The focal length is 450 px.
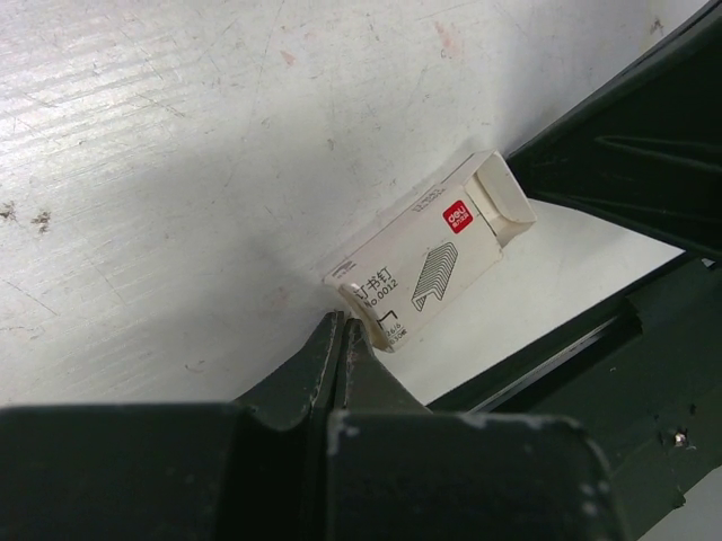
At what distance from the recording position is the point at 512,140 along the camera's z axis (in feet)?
0.54

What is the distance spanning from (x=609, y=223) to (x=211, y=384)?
0.18 metres

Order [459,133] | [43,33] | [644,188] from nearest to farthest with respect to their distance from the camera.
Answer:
[43,33] → [644,188] → [459,133]

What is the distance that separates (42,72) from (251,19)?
0.176 feet

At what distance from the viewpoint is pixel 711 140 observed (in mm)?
115

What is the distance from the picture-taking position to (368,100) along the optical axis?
0.14m

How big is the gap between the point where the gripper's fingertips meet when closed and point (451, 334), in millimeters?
48

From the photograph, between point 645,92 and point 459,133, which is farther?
point 459,133

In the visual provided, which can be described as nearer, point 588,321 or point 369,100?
point 369,100

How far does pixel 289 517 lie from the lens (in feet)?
0.20

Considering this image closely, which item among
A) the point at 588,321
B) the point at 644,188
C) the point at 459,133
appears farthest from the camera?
the point at 588,321

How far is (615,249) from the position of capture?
199 millimetres

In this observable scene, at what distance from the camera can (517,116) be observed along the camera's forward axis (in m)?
0.16

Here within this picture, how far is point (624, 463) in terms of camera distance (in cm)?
23.7

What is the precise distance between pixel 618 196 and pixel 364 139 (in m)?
0.08

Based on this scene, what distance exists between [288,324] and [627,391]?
186mm

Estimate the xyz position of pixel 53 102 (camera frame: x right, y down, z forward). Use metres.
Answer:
(-0.075, -0.043, 0.108)

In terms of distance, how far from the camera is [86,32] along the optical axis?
0.11m

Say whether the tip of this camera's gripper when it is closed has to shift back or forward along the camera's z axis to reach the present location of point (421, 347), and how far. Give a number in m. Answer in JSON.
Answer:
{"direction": "forward", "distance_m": 0.020}

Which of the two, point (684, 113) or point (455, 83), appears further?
point (455, 83)

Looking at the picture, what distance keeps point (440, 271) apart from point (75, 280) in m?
0.11

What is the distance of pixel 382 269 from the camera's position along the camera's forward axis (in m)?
0.14

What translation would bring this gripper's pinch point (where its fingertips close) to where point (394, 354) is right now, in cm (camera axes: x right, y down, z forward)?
(1.8, 1.2, 1.6)

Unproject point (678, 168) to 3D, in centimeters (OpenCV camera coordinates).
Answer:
(9.0, -3.0, 12.3)

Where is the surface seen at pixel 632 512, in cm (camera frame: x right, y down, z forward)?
(15.6, 13.5, 25.0)

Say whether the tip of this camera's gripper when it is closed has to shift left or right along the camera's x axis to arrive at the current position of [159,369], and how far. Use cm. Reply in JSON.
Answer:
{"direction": "left", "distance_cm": 5.5}

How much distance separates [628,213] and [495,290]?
0.06 meters
